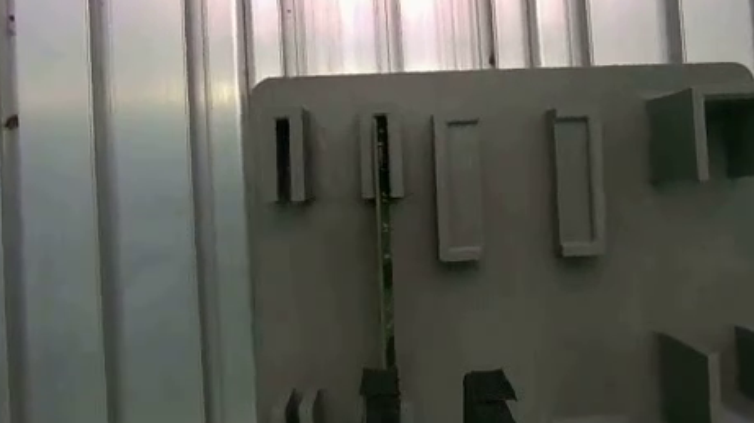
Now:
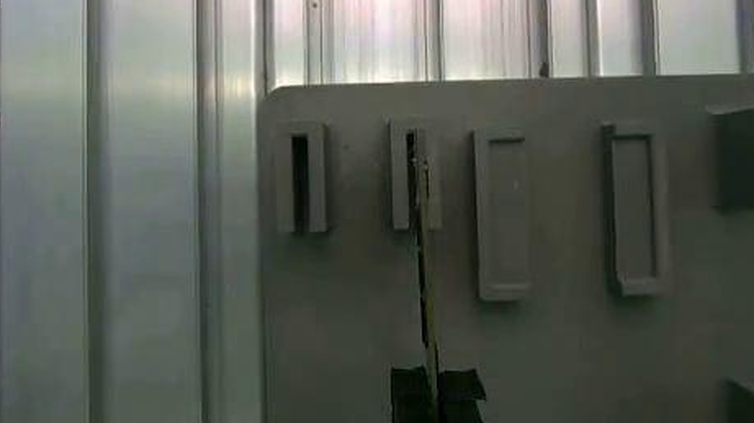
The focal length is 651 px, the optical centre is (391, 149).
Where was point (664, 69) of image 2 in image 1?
[597, 57]
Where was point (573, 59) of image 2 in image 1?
[516, 51]
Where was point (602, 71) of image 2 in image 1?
[543, 61]
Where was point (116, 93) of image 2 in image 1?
[118, 94]
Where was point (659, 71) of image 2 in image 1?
[593, 59]
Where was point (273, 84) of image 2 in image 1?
[255, 81]
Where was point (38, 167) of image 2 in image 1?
[53, 161]
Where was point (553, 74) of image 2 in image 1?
[499, 65]
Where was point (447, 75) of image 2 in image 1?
[406, 68]
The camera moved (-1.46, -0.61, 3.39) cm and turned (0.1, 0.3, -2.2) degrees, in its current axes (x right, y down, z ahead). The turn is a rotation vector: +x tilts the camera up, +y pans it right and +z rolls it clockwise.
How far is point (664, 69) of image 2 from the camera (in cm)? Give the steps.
Match in image 1: (597, 57)
Lens distortion: small
Without the rotation = (597, 57) rotated by (-0.1, -0.3, 2.2) degrees = (597, 66)
Shift in x = 597 - 664 = -67 px
Pixels from centre = 597 - 391 = 206 px
Depth = (focal length * move right - pixels from centre * move ahead) / shift = (651 * (-1.46) - 206 * 3.39) / (-67) = (-950.46 - 698.34) / (-67) = -1648.8 / (-67) = 24.6 cm
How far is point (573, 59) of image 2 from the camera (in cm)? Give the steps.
Match in image 1: (516, 51)
Lens distortion: small
Without the rotation = (516, 51) rotated by (-0.1, -0.3, 2.2) degrees = (516, 57)
Shift in x = 516 - 573 = -57 px
Pixels from centre = 516 - 391 = 125 px
Depth = (focal length * move right - pixels from centre * move ahead) / shift = (651 * (-1.46) - 125 * 3.39) / (-57) = (-950.46 - 423.75) / (-57) = -1374.21 / (-57) = 24.1 cm
